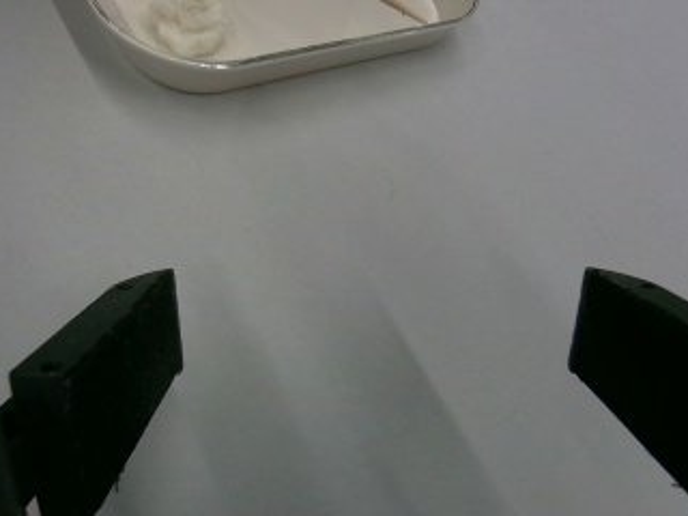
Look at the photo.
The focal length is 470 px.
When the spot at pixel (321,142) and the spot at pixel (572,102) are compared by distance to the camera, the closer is the spot at pixel (321,142).
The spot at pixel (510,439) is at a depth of 13 cm.
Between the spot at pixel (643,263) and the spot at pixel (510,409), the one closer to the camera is the spot at pixel (510,409).
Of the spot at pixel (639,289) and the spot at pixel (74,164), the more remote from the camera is the spot at pixel (74,164).
